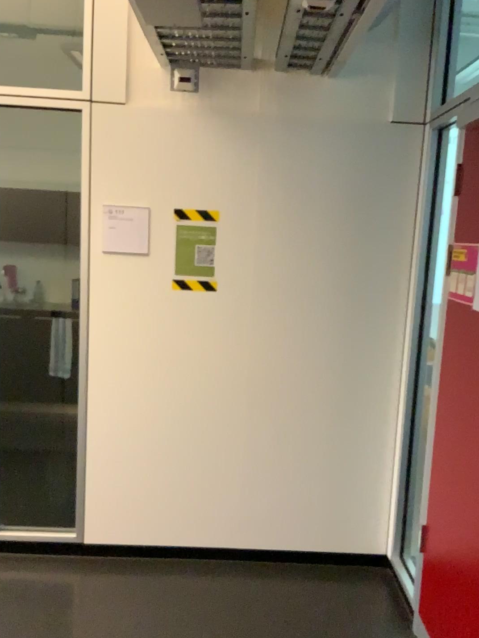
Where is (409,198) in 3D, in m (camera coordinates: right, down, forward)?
(0.78, -0.55, 3.29)

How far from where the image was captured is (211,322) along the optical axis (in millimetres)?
3371

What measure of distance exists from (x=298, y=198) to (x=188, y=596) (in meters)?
1.85

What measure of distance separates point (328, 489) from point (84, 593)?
122 centimetres

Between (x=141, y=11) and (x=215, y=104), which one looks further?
(x=215, y=104)

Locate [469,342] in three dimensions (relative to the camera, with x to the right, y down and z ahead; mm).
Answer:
(811, 83, 2497)

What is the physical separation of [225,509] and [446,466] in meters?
1.23

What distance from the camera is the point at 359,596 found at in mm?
3191

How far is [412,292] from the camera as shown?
3.31m

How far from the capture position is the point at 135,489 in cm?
345

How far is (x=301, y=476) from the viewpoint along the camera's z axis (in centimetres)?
346

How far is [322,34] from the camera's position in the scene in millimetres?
2572

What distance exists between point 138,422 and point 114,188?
1.10 metres

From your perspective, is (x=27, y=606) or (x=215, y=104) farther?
(x=215, y=104)

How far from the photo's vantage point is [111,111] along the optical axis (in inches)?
128

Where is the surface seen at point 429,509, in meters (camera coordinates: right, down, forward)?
(0.77, 0.77, 2.85)

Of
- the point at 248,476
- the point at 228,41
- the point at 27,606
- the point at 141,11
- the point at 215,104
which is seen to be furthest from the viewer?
the point at 248,476

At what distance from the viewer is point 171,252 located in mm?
3328

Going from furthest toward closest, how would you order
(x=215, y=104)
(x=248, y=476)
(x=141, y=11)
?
(x=248, y=476)
(x=215, y=104)
(x=141, y=11)

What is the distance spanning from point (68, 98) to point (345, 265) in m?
1.40

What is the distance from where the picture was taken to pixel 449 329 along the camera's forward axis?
8.87ft

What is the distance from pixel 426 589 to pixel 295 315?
4.35 ft
